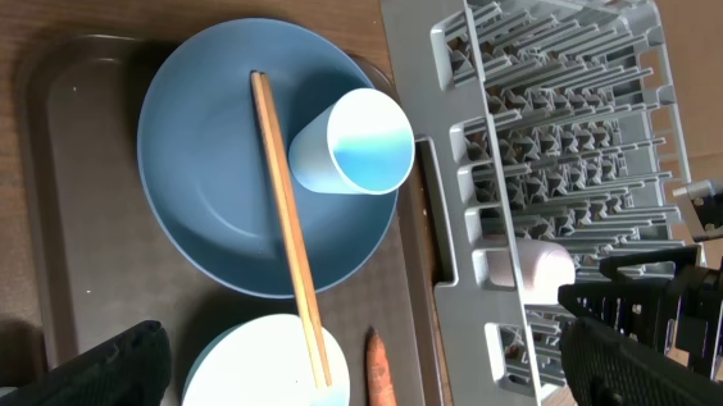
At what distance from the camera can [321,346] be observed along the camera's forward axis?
279 millimetres

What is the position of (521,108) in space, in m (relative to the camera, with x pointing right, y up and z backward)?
(0.204, 0.122, -0.529)

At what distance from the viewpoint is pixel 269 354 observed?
312mm

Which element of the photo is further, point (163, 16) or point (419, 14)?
point (419, 14)

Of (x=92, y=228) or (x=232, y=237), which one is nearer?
(x=92, y=228)

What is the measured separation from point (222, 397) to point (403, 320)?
7.10 inches

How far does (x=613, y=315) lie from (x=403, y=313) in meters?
0.181

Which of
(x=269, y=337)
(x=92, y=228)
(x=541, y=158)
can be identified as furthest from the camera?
(x=541, y=158)

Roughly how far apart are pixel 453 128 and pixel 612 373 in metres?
0.331

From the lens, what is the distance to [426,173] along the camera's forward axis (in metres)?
0.424

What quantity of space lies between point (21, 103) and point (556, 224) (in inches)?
22.58

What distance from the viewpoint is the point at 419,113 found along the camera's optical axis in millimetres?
414

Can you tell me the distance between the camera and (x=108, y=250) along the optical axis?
0.271m

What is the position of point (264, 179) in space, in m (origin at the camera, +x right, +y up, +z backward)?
(-0.078, 0.019, -0.336)

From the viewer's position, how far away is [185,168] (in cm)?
29.4

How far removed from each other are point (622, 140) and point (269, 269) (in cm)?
65.0

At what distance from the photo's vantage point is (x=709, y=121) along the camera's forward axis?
0.716 metres

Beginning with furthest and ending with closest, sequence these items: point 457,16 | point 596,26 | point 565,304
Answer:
point 596,26
point 457,16
point 565,304

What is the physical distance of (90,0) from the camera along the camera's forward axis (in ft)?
0.911

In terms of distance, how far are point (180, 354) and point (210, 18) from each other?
0.254 metres

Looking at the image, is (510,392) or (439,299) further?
(439,299)

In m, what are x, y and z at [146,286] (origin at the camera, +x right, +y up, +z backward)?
(-0.145, -0.056, -0.282)

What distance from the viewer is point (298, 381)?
32.5 cm
